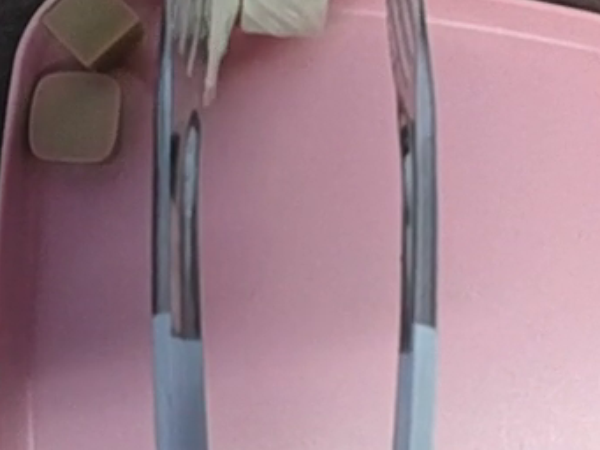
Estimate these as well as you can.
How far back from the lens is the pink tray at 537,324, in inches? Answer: 7.0 in.
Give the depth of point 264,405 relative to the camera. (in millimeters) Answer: 171 mm.
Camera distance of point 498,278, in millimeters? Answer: 176 mm.
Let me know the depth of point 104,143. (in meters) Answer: 0.161 m.
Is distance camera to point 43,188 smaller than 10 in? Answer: Yes.
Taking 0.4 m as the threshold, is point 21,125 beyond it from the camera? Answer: No.
